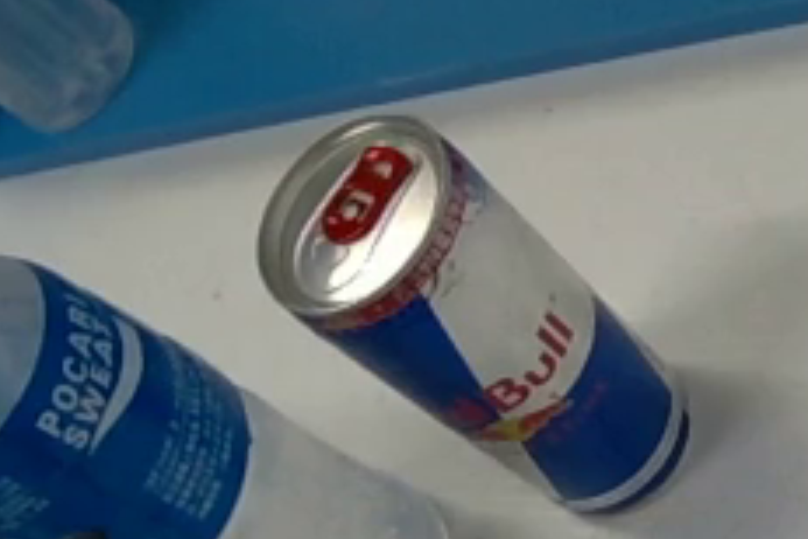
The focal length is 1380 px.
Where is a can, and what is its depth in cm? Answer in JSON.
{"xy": [397, 253], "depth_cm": 29.7}
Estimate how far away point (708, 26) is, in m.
0.450
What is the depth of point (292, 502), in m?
0.362
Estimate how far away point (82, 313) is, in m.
0.313
